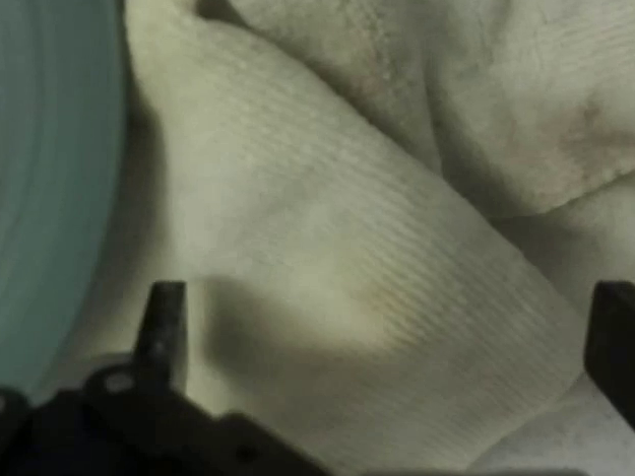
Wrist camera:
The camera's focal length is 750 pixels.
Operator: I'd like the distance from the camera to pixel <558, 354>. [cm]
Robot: 17.2
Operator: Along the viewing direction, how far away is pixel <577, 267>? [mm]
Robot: 188
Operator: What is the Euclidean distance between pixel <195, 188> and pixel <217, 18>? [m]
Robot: 0.033
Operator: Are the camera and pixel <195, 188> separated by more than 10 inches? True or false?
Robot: False.
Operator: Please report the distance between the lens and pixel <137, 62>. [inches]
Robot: 5.4
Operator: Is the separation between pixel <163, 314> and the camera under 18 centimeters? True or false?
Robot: True.
